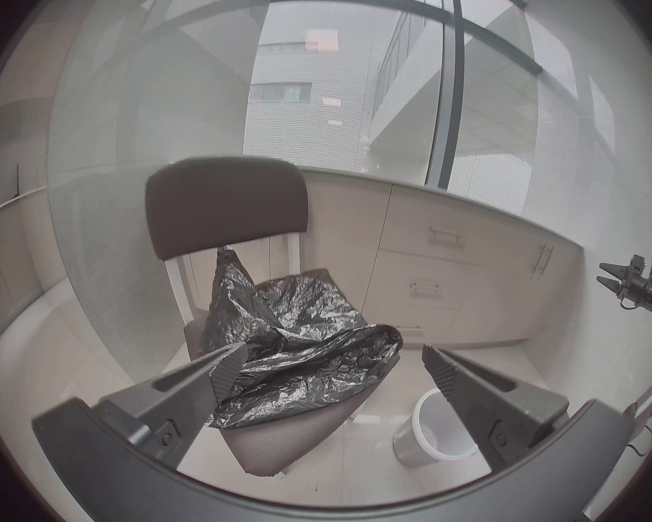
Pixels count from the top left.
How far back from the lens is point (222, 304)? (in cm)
31.0 centimetres.
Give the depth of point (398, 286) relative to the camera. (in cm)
68.3 centimetres.
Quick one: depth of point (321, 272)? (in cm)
54.8 centimetres.
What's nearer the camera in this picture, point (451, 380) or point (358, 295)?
Point (451, 380).
